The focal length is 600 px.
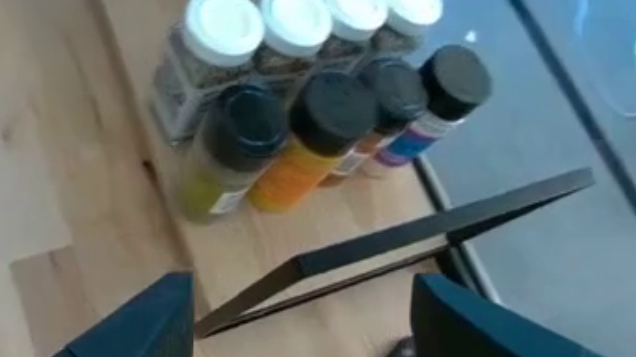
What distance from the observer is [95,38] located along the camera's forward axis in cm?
46.4

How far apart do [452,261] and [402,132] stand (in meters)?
0.15

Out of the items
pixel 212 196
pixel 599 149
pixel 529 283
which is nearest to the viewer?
pixel 212 196

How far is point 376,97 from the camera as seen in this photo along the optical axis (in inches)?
14.15

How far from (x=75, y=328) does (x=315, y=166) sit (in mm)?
188

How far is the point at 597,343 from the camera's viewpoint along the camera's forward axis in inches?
64.11

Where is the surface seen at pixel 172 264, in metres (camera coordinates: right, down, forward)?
(-0.104, 0.061, 0.418)

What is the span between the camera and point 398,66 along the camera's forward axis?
1.231ft

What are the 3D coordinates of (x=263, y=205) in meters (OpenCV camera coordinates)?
(-0.038, 0.018, 0.407)

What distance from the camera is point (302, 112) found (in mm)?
330

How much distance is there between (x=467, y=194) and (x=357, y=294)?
1.24 meters

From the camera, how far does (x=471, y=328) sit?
8.5cm

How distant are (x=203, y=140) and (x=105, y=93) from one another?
0.17m

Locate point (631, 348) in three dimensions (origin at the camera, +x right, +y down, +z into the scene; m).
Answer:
(0.818, 0.450, 1.670)

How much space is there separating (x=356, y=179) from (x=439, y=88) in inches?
4.27

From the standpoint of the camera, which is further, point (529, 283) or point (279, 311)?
point (529, 283)

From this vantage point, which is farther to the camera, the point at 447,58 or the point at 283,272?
the point at 447,58

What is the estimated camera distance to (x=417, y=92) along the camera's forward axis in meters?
0.37

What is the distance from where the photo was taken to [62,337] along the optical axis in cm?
36.8

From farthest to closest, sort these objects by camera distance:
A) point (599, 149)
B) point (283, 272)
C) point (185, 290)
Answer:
point (599, 149)
point (283, 272)
point (185, 290)

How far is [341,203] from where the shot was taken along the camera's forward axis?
44.6 cm

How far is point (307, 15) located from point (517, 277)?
1.40 meters
